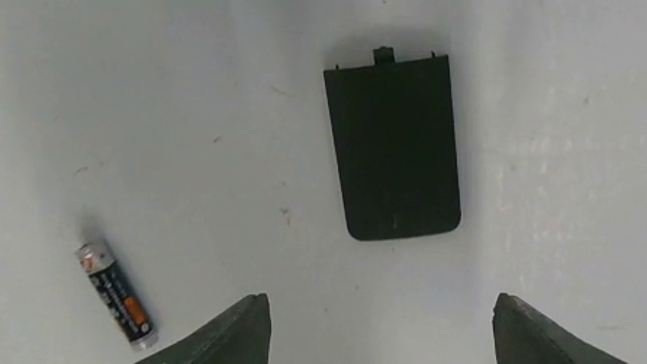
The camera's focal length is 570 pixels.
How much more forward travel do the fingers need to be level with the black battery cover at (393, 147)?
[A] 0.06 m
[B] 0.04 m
A
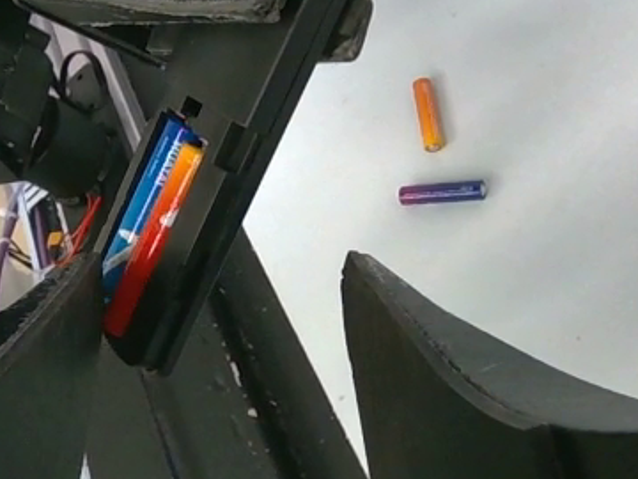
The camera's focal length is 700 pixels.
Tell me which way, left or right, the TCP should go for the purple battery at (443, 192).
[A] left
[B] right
B
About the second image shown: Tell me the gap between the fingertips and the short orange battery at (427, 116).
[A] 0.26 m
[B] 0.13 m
A
